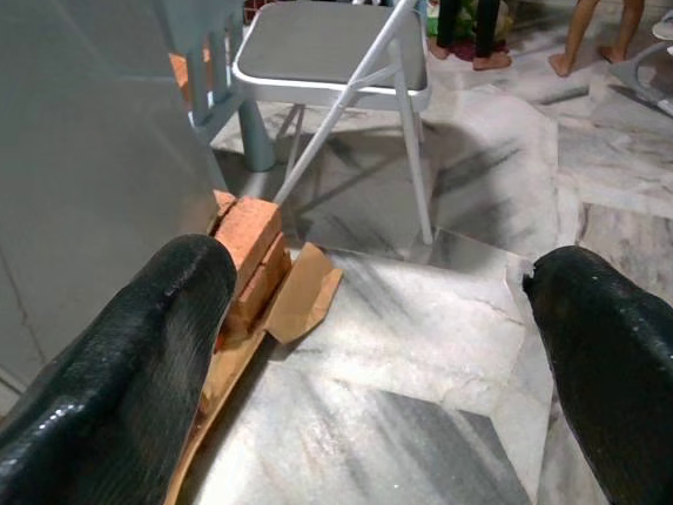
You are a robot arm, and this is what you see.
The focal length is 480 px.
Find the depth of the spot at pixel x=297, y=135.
43.9 inches
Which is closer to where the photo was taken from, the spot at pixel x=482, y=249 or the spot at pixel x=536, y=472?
the spot at pixel x=536, y=472
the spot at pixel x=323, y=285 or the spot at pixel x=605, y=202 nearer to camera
the spot at pixel x=323, y=285
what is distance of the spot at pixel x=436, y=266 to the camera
42.3 inches
